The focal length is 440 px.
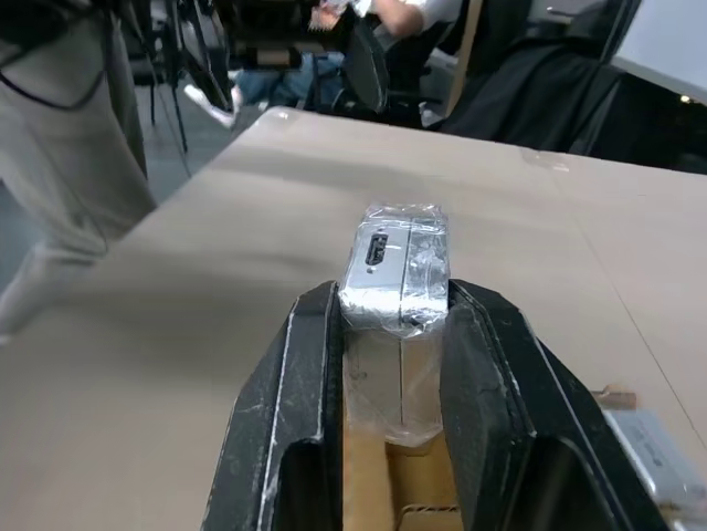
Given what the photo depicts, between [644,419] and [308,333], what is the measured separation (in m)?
0.174

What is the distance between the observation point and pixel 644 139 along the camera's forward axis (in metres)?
0.928

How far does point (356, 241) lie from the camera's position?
0.345 feet

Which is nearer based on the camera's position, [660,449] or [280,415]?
[280,415]

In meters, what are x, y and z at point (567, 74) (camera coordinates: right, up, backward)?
(0.455, 0.394, -0.899)

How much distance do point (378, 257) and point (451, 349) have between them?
0.089 feet

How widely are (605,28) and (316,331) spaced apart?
112.6 cm

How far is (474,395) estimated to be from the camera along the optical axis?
0.213ft

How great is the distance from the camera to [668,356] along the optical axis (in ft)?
0.932

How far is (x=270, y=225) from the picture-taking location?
14.67 inches

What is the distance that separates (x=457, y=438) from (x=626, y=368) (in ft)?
0.846

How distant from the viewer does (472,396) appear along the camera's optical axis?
0.065 m

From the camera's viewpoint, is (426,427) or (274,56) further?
(274,56)

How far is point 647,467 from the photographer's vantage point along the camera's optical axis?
16.0 centimetres

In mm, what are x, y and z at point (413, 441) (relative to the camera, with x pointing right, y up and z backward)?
(17, -45, -112)

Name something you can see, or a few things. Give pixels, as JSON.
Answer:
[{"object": "seated person", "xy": [388, 17]}]

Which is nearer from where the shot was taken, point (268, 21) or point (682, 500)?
point (682, 500)

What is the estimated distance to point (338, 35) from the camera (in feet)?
0.764
